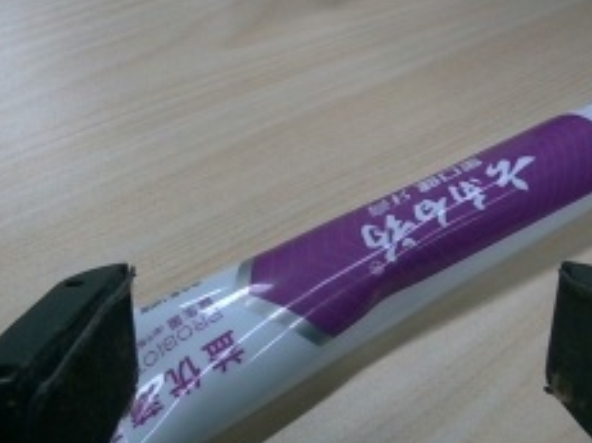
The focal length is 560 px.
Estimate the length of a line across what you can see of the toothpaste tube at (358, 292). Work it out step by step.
True size ~ 3.0 cm
Opposite edges: (320, 229), (381, 330)
Apparent size = sqrt((381 - 320)**2 + (330 - 229)**2) = 118 px
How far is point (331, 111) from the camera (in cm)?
20.5
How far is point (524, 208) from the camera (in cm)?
14.8
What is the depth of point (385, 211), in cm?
14.3
